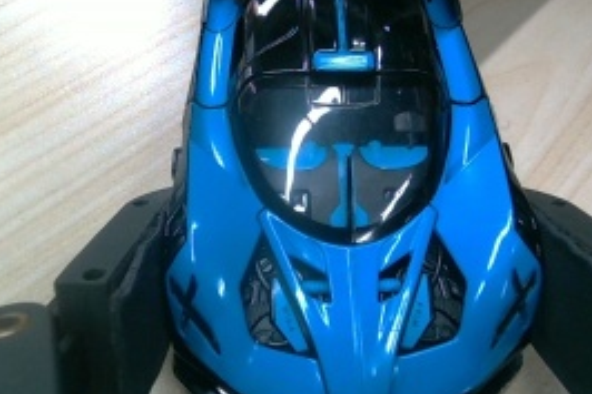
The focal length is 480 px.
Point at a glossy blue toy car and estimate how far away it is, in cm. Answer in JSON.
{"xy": [354, 274], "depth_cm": 7.2}
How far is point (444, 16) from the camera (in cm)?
9.8
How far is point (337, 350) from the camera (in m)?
0.08
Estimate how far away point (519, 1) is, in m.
0.15
